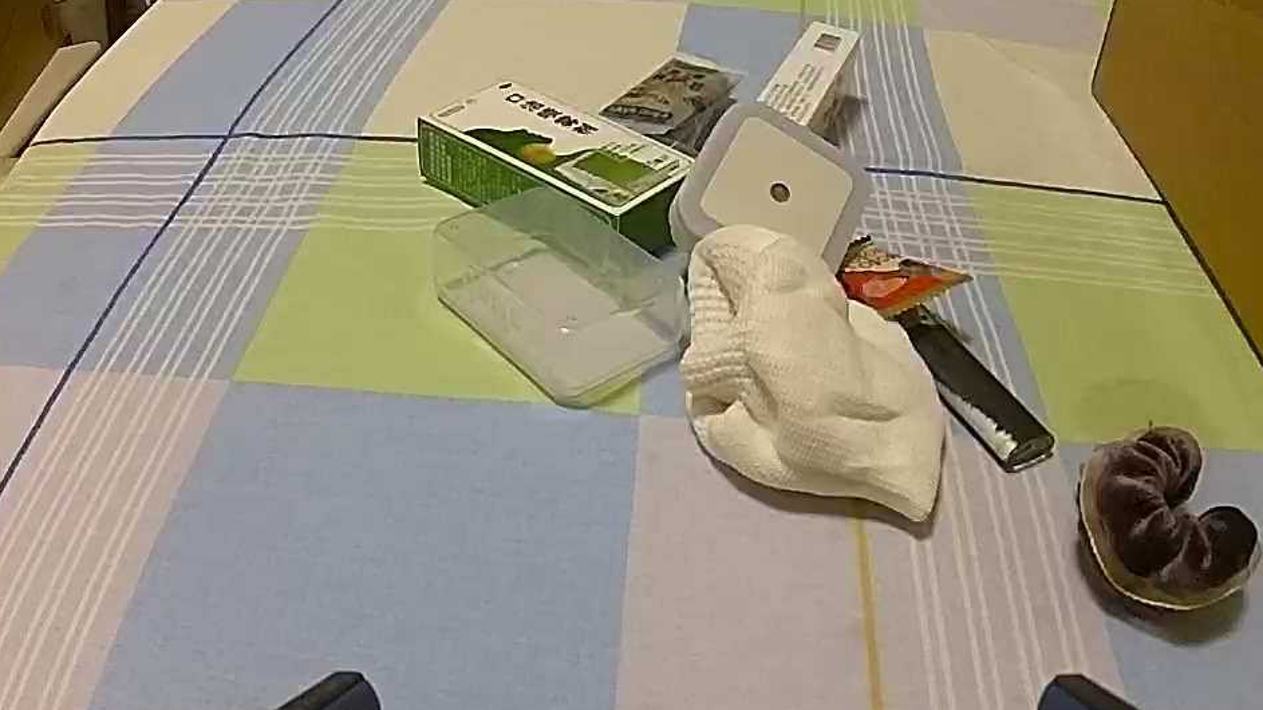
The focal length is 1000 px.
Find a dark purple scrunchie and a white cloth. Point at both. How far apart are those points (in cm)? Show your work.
Dark purple scrunchie: pixel (1143, 481), depth ≈ 28.3 cm
White cloth: pixel (808, 391), depth ≈ 29.3 cm
Offset in the image plane ≈ 10.5 cm
Depth offset = 29.3 - 28.3 = 1.0 cm
Total distance = √(offset in the image plane² + depth offset²) = √(10.5² + 1.0²) = 10.5 cm
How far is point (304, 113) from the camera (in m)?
0.464
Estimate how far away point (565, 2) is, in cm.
56.7
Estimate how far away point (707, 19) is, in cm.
56.2
